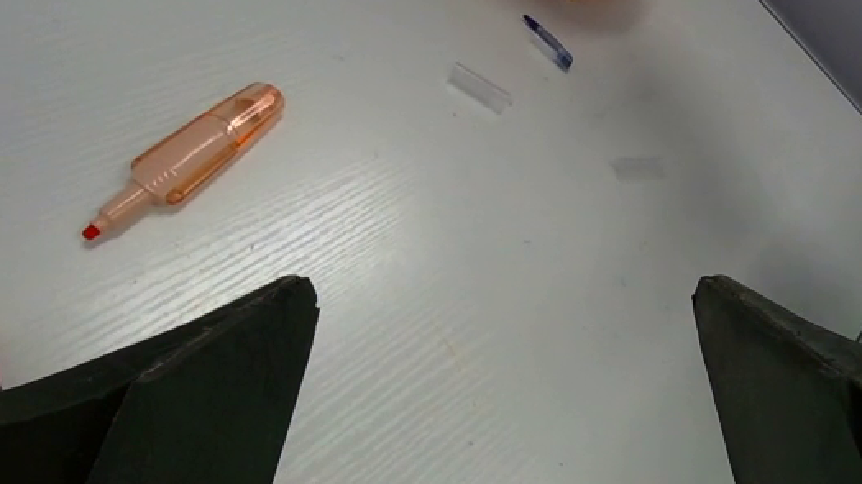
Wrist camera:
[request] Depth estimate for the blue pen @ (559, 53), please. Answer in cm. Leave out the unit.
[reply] 46.1
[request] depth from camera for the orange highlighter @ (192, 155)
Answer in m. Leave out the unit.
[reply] 0.300
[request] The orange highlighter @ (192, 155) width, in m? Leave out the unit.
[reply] 0.027
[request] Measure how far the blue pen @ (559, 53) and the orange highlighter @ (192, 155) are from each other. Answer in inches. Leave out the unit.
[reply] 10.1
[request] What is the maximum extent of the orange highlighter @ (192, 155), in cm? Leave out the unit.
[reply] 11.4
